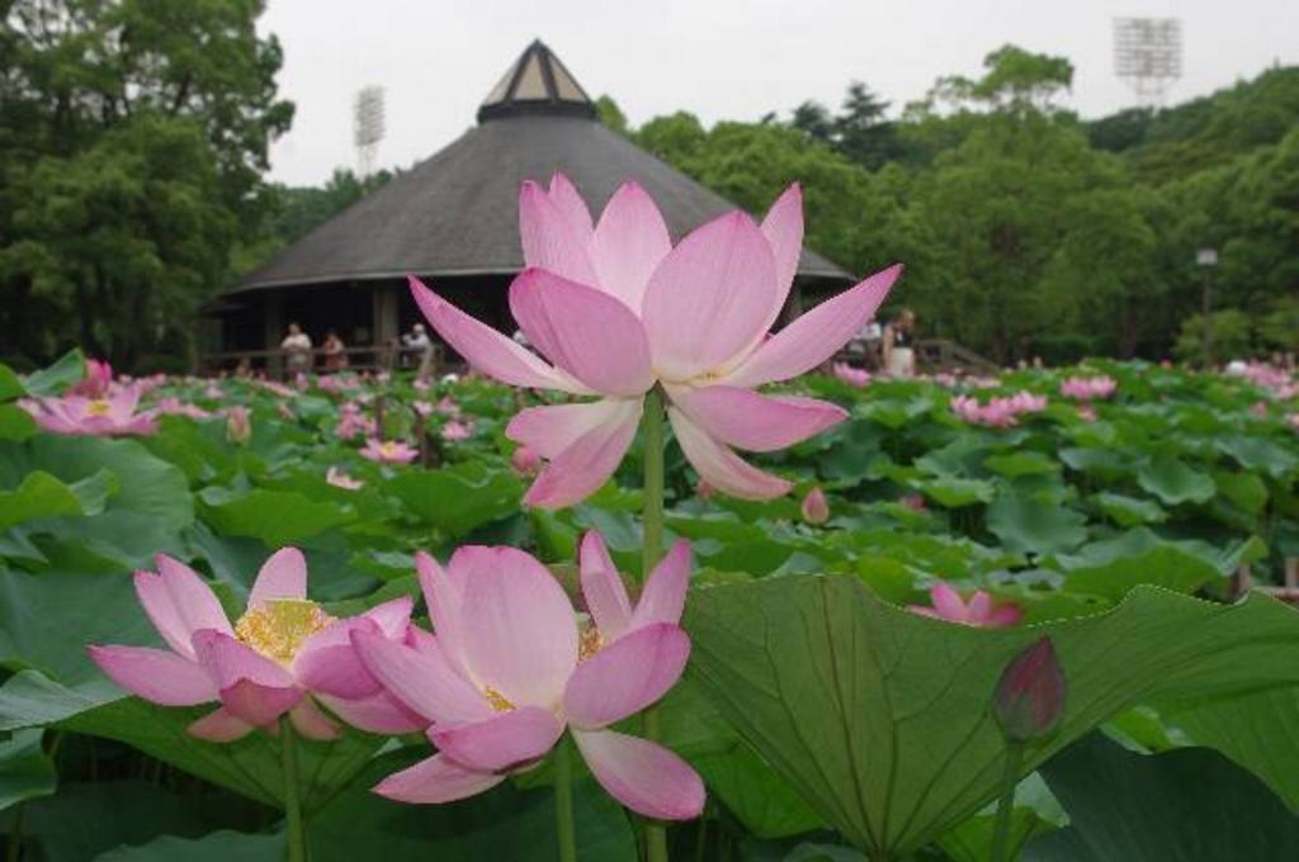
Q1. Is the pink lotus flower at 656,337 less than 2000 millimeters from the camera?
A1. Yes

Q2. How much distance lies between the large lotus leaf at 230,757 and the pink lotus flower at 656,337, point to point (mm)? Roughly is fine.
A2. 314

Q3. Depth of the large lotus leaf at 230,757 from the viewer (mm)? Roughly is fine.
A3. 1121

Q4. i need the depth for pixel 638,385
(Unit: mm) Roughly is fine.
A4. 1108

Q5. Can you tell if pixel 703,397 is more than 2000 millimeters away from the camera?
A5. No

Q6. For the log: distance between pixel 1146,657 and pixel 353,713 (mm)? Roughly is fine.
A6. 412

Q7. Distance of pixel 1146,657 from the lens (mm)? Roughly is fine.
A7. 1107

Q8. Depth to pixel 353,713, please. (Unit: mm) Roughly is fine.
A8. 1109

